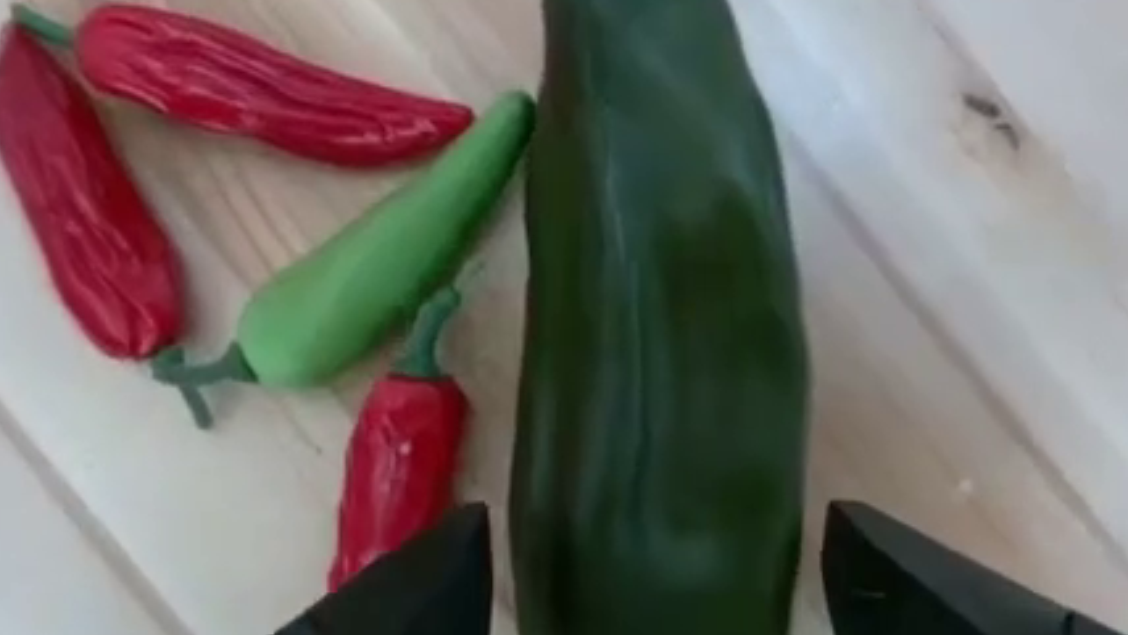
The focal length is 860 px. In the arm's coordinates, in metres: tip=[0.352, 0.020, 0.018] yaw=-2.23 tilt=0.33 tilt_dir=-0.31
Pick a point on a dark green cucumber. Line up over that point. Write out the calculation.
Dark green cucumber: at (654, 314)
Going straight down, the gripper lands at: (668, 542)
Offset right in the image ≈ -0.002 m
Offset up in the image ≈ 0.029 m
Image right, in the arm's axes = (cos(yaw), sin(yaw)) = (cos(-2.23), sin(-2.23)) = (-0.612, -0.790)
Image up, in the arm's axes = (-sin(yaw), cos(yaw)) = (0.790, -0.612)
Move = offset right · image right + offset up · image up = -0.002 · (-0.612, -0.790) + 0.029 · (0.790, -0.612) = (0.024, -0.016) m
New position = tip + move = (0.352, 0.020) + (0.024, -0.016) = (0.376, 0.004) m
Distance to move = √(0.024² + (-0.016)²) = 0.029 m
Lined up to begin with (within 0.02 m)? 0.029 ≥ 0.02, so no
